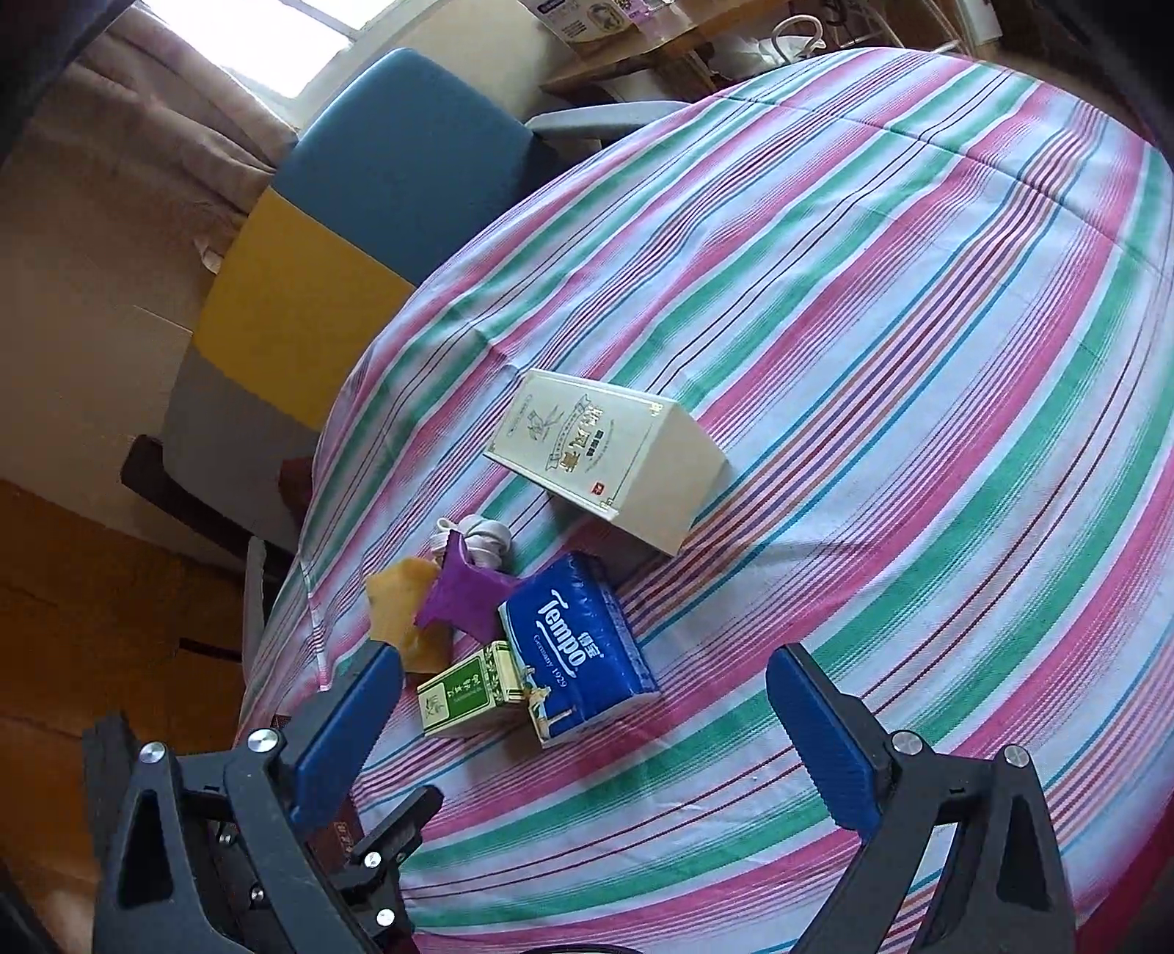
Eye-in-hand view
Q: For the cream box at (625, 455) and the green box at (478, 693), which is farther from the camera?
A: green box
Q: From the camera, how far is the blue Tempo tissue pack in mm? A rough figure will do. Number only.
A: 173
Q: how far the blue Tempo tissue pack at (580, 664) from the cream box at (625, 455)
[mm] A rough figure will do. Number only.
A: 84
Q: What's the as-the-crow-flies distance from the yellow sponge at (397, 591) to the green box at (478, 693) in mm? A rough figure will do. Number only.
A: 103
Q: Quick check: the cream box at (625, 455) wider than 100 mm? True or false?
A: False
